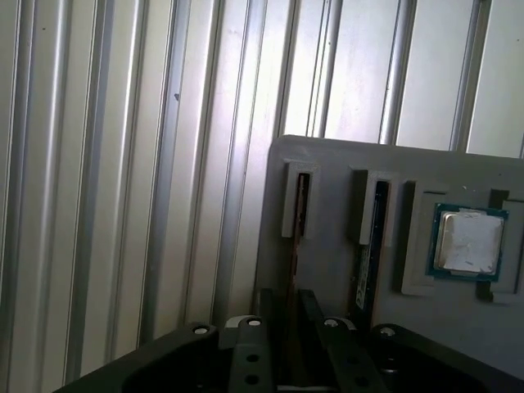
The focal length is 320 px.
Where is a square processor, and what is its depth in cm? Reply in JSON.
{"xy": [467, 237], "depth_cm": 15.7}
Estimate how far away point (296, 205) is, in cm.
15.8
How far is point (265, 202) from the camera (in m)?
0.169
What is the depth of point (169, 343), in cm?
10.0
